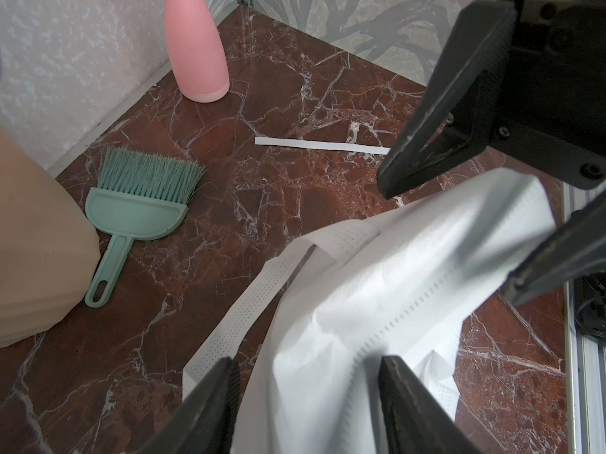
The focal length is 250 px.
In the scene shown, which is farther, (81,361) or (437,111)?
(81,361)

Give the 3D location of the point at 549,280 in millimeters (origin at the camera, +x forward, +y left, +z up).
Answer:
(73, -73, -15)

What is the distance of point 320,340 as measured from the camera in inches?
3.36

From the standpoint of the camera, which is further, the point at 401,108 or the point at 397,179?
the point at 401,108

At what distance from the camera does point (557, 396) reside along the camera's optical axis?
0.306 metres

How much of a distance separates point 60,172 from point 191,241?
20.4 cm

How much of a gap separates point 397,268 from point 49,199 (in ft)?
0.934

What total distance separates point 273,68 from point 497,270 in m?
0.503

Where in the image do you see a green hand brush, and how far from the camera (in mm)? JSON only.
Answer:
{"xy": [135, 204], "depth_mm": 335}

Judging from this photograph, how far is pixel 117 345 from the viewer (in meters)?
0.278

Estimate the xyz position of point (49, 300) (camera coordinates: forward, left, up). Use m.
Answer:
(0.240, 0.234, -0.063)

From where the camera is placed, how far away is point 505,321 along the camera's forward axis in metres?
0.335

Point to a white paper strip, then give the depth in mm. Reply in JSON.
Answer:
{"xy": [321, 144], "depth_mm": 420}

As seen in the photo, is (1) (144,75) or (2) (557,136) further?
(1) (144,75)

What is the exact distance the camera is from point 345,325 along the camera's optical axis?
0.088 metres

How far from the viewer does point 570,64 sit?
95mm

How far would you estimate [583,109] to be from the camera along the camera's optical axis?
0.334ft

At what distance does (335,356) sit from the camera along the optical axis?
0.282 feet
